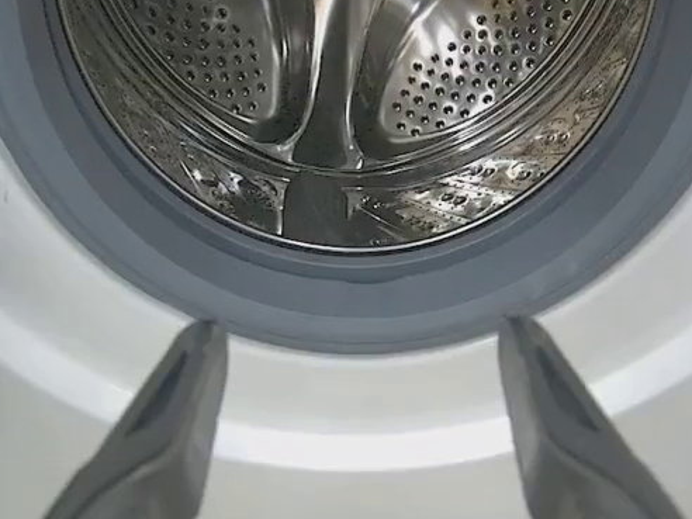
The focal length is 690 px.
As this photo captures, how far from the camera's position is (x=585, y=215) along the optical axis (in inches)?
14.22

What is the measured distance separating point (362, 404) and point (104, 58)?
0.833 feet

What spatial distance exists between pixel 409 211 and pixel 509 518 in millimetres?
221

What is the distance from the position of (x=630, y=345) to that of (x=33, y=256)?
0.332 metres

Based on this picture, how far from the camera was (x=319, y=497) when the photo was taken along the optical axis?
1.448 feet

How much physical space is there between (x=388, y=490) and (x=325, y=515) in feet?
0.163

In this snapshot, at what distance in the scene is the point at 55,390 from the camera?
392 mm

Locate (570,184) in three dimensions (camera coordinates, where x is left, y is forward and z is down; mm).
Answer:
(-126, 386, -42)

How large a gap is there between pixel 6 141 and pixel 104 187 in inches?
1.99

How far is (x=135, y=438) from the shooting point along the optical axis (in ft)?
0.283

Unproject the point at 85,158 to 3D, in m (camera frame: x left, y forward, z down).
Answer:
(0.131, 0.350, -0.050)

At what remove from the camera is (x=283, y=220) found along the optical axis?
1.561ft

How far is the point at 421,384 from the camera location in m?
0.412

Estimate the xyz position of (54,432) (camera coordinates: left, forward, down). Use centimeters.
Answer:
(17.4, 40.9, 10.4)

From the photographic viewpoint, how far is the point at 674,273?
1.190 ft

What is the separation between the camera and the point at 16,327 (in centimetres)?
38.3

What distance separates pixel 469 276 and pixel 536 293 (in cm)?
4.5

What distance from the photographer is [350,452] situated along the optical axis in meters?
0.428
